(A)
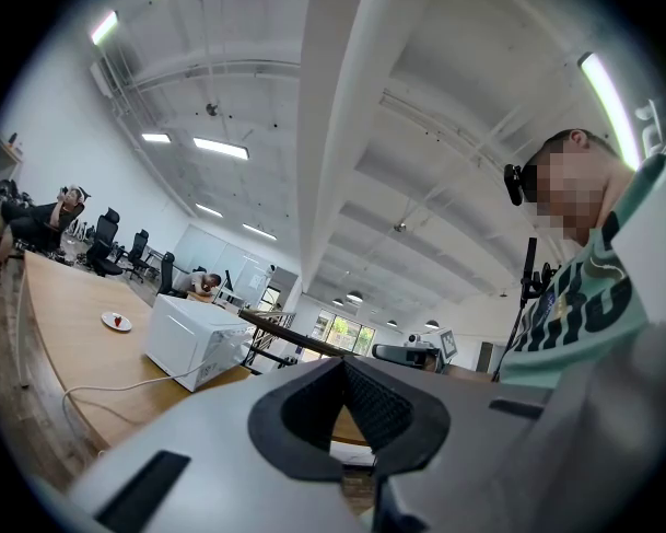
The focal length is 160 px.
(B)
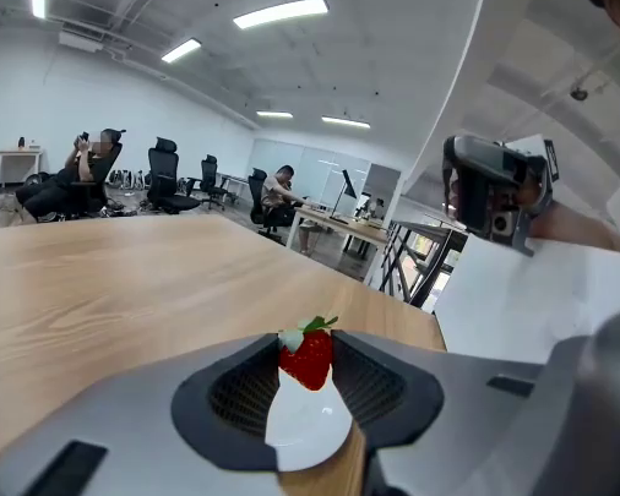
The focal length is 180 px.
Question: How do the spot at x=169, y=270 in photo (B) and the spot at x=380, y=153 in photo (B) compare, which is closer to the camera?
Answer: the spot at x=169, y=270 in photo (B)

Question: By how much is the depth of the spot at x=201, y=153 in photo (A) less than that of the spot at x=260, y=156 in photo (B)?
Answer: 2.30 metres

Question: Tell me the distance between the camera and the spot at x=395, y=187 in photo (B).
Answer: 4.77 metres

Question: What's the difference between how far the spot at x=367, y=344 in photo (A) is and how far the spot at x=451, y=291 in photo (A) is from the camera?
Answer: 1.14 metres

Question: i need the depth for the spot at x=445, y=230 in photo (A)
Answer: 2.99 metres

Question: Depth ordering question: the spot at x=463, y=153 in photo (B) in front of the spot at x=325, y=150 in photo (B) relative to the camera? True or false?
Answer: true

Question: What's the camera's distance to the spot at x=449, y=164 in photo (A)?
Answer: 1.78 metres

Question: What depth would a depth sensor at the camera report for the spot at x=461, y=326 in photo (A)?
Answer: 4.79 metres

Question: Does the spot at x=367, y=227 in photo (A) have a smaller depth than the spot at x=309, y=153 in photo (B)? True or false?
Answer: true

